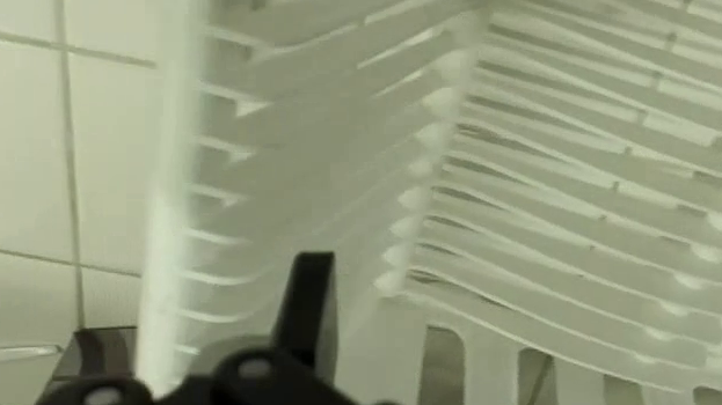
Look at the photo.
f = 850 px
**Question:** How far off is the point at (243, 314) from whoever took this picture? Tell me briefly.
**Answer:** Approximately 254 millimetres.

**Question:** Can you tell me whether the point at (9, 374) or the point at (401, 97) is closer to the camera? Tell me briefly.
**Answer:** The point at (401, 97).

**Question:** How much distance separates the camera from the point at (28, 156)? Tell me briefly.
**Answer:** Close to 369 millimetres.

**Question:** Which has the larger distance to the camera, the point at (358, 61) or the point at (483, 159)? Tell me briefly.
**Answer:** The point at (483, 159), by depth.

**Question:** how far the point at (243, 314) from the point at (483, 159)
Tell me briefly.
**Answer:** approx 123 millimetres

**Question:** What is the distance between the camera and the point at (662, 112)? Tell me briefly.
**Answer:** About 311 millimetres.

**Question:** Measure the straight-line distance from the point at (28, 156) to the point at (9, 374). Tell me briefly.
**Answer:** Close to 142 millimetres.

